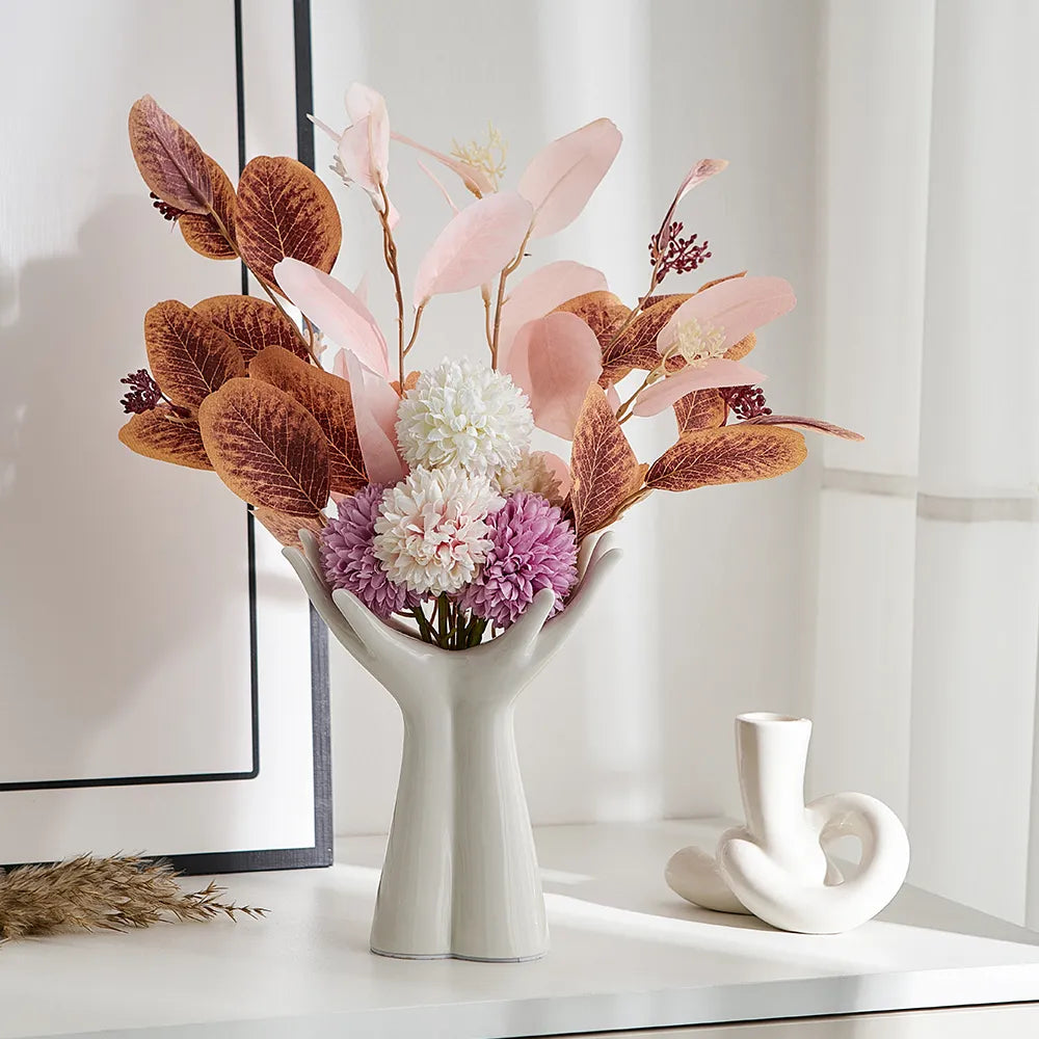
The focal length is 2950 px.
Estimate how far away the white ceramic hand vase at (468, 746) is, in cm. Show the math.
Opposite edges: (304, 531), (540, 956)
Real size ≈ 24.4 cm
Apparent size = √((540 − 304)² + (956 − 531)²) = 486 px
Distance from the camera = focal length × real size / apparent size = 2950 × 24.4 / 486 = 148.1 cm
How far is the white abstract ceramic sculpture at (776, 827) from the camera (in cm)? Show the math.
Opposite edges: (738, 779), (910, 861)
Real size ≈ 9.9 cm
Apparent size = √((910 − 738)² + (861 − 779)²) = 191 px
Distance from the camera = focal length × real size / apparent size = 2950 × 9.9 / 191 = 152.9 cm
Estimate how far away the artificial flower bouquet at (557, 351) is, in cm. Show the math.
Opposite edges: (118, 434), (858, 434)
Real size ≈ 37.0 cm
Apparent size = 858 − 118 = 740 px
Distance from the camera = focal length × real size / apparent size = 2950 × 37.0 / 740 = 147.5 cm
